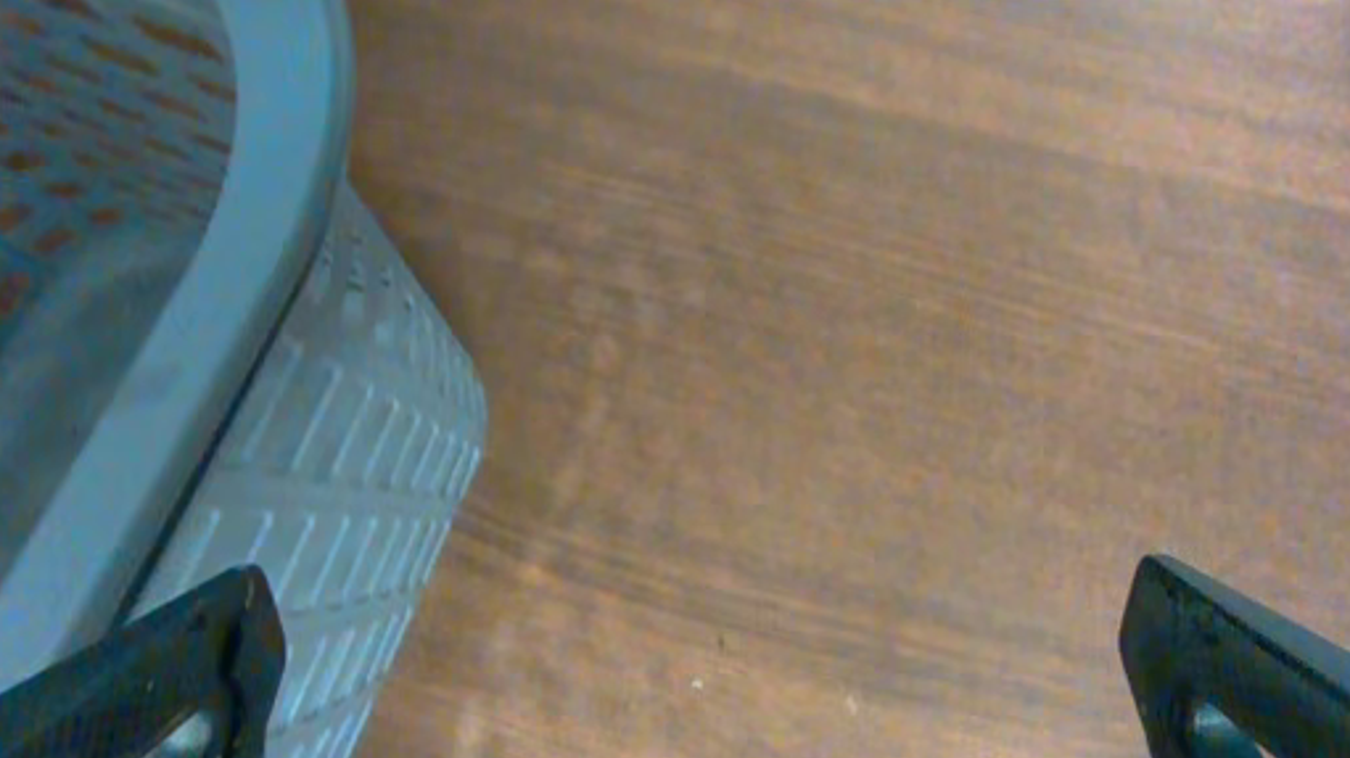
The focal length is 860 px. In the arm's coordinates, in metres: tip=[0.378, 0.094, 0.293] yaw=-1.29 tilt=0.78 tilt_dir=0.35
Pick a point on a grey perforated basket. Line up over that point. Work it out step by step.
Grey perforated basket: at (99, 281)
Spot straight below the gripper: (746, 596)
Offset right in the picture: about -0.311 m
Offset up in the picture: about 0.139 m
Picture right, in the arm's axes = (cos(yaw), sin(yaw)) = (cos(-1.29), sin(-1.29)) = (0.277, -0.961)
Picture up, in the arm's axes = (-sin(yaw), cos(yaw)) = (0.961, 0.277)
Move = offset right * picture right + offset up * picture up = -0.311 * (0.277, -0.961) + 0.139 * (0.961, 0.277) = (0.047, 0.337) m
Target = tip + move = (0.378, 0.094) + (0.047, 0.337) = (0.425, 0.431) m
Length of the move = sqrt(0.047^2 + 0.337^2) = 0.340 m
Lined up before the move (within 0.02 m)? 0.340 >= 0.02, so no
